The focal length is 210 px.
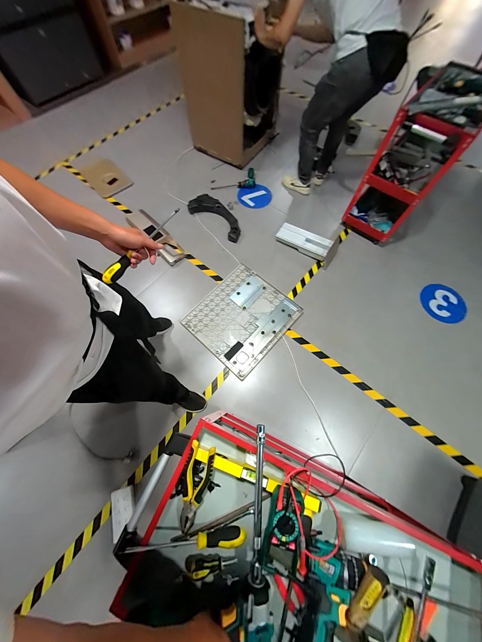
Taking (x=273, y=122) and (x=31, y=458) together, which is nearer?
(x=31, y=458)

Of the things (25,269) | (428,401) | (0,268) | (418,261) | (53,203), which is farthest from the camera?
(418,261)

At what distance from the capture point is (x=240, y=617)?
38.2 centimetres

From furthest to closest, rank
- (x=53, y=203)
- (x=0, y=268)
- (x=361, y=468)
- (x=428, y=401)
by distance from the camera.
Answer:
(x=428, y=401) → (x=361, y=468) → (x=53, y=203) → (x=0, y=268)

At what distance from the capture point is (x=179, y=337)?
131.0cm

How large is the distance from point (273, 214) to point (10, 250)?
1.68 meters

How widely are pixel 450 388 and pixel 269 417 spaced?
100.1cm

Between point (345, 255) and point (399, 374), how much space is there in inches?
34.27

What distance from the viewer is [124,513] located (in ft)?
3.21

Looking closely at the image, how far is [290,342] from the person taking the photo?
1.30 meters

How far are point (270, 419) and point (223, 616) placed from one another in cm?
80.1

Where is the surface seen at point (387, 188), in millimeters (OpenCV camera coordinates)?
(850, -769, 1235)

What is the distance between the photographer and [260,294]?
1.40m

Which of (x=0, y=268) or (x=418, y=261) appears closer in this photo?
(x=0, y=268)

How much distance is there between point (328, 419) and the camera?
1132 mm

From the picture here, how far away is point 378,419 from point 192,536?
3.448 ft

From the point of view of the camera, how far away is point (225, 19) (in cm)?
109.6

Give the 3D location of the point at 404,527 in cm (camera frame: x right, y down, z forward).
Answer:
(34.2, 43.2, 44.5)

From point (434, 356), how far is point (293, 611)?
1324mm

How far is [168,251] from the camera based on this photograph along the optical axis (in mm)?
1516

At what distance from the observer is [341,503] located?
1.617ft

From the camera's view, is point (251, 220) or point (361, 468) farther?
point (251, 220)

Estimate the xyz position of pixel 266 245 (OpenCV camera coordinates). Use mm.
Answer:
(194, -565, 1591)
